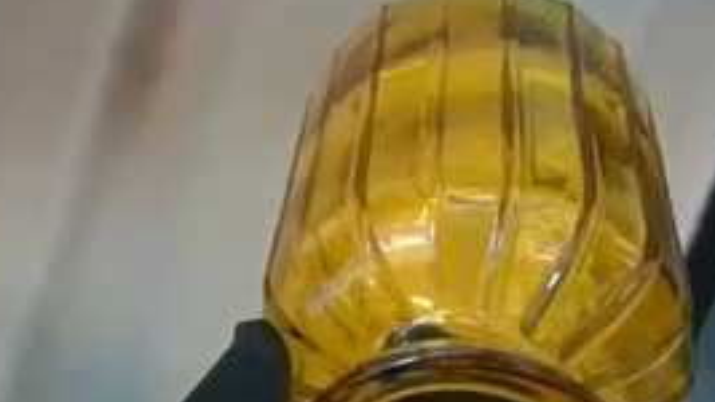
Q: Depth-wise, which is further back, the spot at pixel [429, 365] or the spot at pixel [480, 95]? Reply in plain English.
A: The spot at pixel [480, 95] sits farther back.
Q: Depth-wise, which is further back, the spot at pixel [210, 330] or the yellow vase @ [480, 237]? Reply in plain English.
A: The spot at pixel [210, 330] sits farther back.
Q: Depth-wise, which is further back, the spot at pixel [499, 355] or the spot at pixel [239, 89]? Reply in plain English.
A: The spot at pixel [239, 89] sits farther back.
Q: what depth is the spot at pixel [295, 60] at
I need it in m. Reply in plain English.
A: 0.291 m, roughly.
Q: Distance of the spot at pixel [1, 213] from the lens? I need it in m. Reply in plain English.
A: It's about 0.271 m away.
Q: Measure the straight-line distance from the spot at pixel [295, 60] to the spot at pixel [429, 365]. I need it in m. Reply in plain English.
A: About 0.213 m.
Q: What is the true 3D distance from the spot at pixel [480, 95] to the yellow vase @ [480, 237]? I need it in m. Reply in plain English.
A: About 0.025 m, straight-line.
